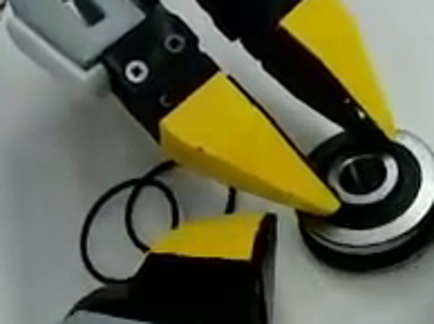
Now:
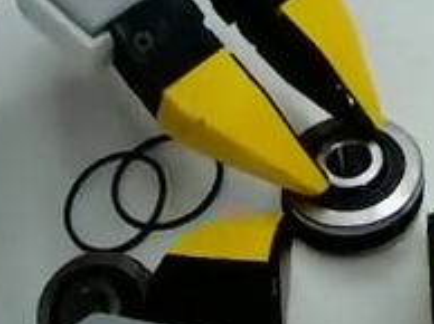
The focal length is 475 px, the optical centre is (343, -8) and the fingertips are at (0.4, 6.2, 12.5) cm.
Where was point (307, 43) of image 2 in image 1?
[310, 57]
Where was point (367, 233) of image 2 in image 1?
[384, 250]
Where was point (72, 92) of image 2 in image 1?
[85, 119]
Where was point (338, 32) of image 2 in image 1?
[342, 43]
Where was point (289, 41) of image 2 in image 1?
[292, 56]
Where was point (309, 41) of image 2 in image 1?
[312, 55]
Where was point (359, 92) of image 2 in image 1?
[368, 104]
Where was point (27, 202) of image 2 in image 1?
[46, 233]
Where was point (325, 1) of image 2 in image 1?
[327, 11]
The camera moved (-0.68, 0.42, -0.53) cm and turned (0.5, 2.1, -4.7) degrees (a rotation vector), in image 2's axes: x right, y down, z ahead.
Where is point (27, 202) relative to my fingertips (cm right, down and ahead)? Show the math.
Match in image 1: (46, 233)
Lens distortion: too large to triangulate
Depth by eye ≈ 14.2 cm
Right of the camera ≈ -12.3 cm
Down from the camera ≈ 8.2 cm
From the fingertips = (right, down, depth) − fingertips = (-12.3, 8.2, 14.2) − (0.4, 6.2, 12.5) = (-12.7, 2.0, 1.7) cm
If I closed now, would that point be between the fingertips? no
